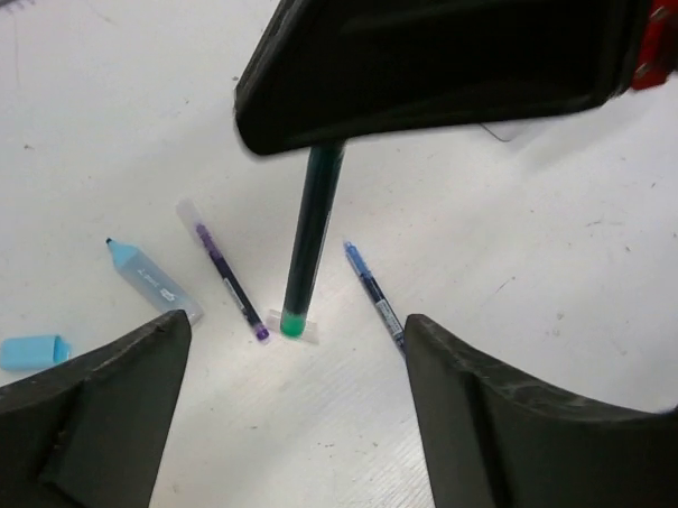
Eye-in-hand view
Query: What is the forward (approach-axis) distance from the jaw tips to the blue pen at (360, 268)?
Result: 15.5 centimetres
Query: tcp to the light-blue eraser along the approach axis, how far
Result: 7.3 centimetres
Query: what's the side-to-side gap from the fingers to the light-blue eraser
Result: left: 19.0 centimetres
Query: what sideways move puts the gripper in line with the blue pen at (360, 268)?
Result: right: 4.5 centimetres
